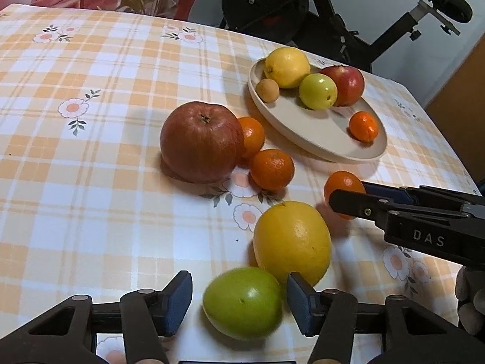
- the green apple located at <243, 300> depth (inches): 5.9
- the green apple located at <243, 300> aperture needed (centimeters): 4.3
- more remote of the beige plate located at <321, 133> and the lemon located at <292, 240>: beige plate
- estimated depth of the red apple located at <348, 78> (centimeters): 34.8
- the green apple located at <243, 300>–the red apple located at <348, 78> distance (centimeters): 32.5
